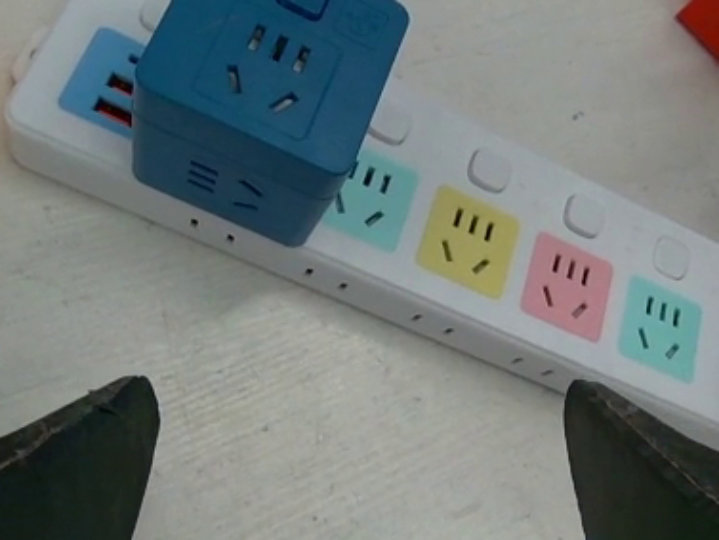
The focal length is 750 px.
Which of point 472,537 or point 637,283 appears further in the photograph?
point 637,283

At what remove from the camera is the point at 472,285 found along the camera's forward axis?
0.264 metres

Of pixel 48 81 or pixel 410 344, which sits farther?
pixel 410 344

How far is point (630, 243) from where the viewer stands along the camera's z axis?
0.290 m

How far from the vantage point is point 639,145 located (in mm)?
348

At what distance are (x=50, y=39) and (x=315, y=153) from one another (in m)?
0.112

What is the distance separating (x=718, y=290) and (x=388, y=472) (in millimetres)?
152

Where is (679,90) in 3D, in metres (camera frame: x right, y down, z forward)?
(0.158, -0.088, 0.367)

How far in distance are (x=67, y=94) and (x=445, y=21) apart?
17.0 cm

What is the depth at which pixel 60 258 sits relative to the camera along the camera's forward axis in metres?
0.255

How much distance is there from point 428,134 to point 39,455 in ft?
0.667

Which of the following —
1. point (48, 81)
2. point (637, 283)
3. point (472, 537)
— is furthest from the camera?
point (637, 283)

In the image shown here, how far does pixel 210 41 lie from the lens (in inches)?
7.69

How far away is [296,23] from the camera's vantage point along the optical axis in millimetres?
204

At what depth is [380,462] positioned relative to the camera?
0.866 ft

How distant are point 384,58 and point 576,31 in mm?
187

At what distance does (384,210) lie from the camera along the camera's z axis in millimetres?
263

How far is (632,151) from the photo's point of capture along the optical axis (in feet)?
1.134

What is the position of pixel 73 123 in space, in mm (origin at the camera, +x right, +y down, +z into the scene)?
(-90, -46, 241)

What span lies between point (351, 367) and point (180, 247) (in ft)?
0.245

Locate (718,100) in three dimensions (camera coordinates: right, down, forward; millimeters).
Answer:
(180, -85, 374)

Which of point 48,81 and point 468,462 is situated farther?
point 468,462

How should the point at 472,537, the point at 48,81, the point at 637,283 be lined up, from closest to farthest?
the point at 48,81, the point at 472,537, the point at 637,283
